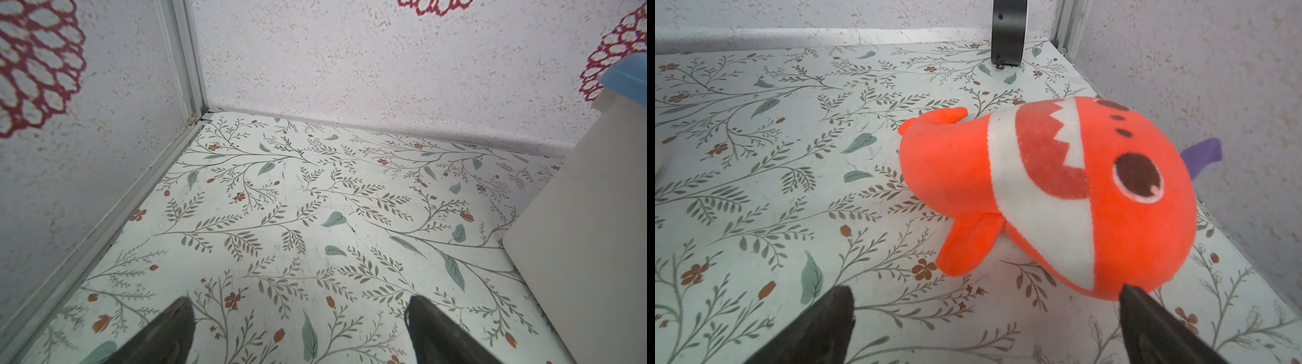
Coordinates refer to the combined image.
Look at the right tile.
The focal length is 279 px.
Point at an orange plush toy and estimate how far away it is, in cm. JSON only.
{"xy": [1048, 191], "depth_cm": 13.7}
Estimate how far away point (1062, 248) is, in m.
0.132
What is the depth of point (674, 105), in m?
0.277
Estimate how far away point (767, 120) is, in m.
0.270
